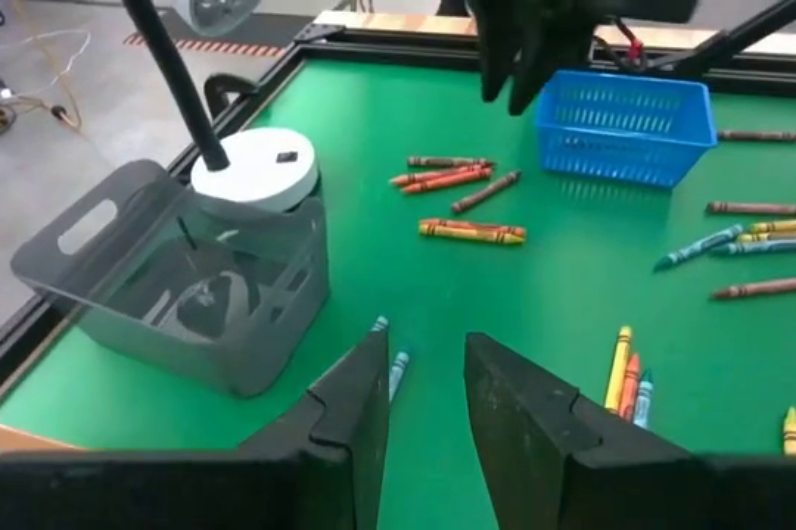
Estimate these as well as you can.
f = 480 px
Q1. How much up-down offset separates the orange crayon at (631, 380) from the TCP's approach line in the tool frame?
A) down by 12 centimeters B) up by 12 centimeters
A1. A

Q2. My fingers vs the grey bin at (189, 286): how far apart, left to right?
A) left by 18 centimeters B) right by 18 centimeters
A2. A

Q3. fingertips to the blue crayon at (725, 236) under 50 centimeters?
A) Yes B) No
A3. A

Q4. Moving forward 18 centimeters along where it's aimed, does the hand stay short of the grey bin?
A) Yes B) No
A4. A

Q5. Question for the scene: gripper goes 11 centimeters ahead in its facing direction — is the orange crayon at (631, 380) still beyond it?
A) Yes B) No
A5. A

